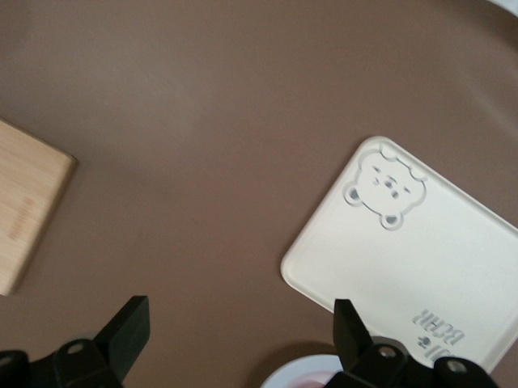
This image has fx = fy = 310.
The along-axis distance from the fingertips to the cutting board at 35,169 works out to 300 millimeters.
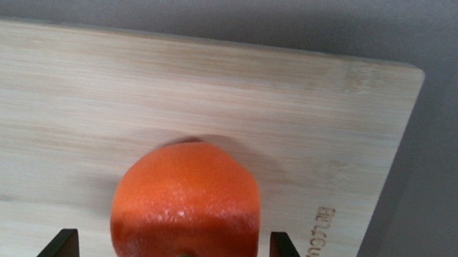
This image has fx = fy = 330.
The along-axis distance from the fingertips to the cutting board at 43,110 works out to 17 millimeters.
